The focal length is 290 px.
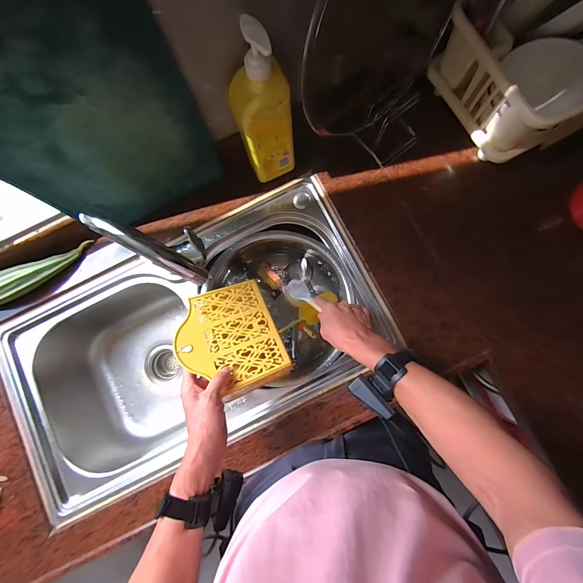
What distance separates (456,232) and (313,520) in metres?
0.570

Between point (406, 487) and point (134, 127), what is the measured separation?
2.022 ft

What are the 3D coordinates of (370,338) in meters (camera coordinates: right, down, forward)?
(0.123, 0.074, 0.453)

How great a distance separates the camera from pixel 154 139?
472 millimetres

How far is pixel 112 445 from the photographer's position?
2.276 ft

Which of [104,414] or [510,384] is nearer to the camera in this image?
[510,384]

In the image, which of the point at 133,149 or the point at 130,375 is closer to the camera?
the point at 133,149

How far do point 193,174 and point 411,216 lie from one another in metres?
0.448

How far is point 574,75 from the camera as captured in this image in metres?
0.485

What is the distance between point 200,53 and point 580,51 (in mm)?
680

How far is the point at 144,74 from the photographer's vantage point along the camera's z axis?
37.7 cm

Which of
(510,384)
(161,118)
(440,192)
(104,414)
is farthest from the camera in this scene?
(104,414)

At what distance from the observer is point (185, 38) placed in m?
0.586

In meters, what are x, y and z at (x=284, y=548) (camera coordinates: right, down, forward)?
(-0.007, 0.240, 0.271)

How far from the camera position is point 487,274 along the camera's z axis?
0.574m

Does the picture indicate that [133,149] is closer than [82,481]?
Yes

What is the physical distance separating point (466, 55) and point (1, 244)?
91.6 centimetres

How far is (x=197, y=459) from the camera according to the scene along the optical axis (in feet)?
1.263

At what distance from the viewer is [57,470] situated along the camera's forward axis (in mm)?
580

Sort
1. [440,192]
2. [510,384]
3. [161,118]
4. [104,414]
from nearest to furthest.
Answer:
[161,118] < [510,384] < [440,192] < [104,414]

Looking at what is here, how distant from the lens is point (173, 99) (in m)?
0.423

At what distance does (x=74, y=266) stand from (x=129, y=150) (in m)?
0.311

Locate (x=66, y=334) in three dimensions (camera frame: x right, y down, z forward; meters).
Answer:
(-0.541, 0.104, 0.693)
